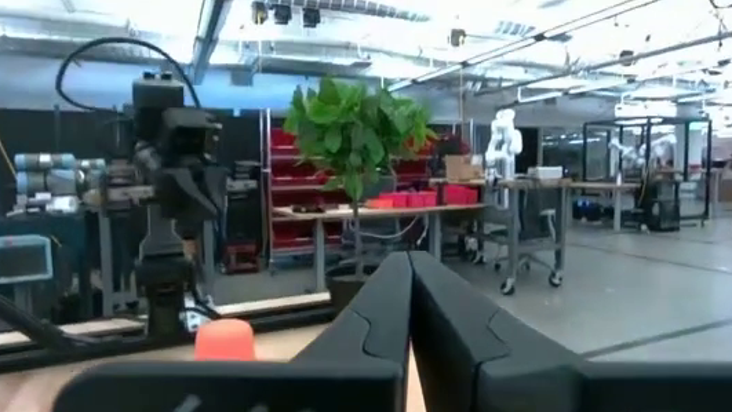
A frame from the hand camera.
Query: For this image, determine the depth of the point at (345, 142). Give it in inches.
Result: about 25.1 inches
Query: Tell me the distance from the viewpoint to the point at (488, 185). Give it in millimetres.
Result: about 3702 millimetres
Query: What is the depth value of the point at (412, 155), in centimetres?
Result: about 68.9 centimetres
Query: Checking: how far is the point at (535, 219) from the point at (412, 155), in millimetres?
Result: about 3547 millimetres
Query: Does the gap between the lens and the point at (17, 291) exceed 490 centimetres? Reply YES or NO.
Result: NO
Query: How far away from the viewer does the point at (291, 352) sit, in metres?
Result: about 0.675 metres
